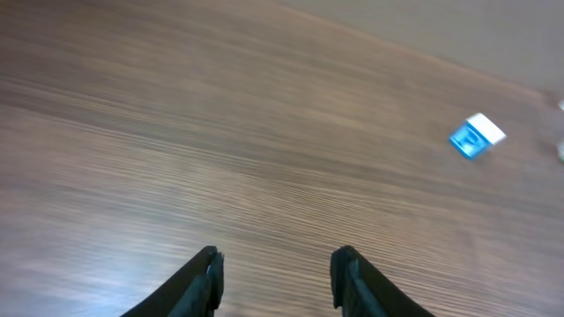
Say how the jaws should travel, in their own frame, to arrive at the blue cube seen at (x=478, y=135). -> 192 millimeters right; 29 millimeters down; 190 millimeters forward
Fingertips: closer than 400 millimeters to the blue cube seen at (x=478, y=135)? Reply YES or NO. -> YES
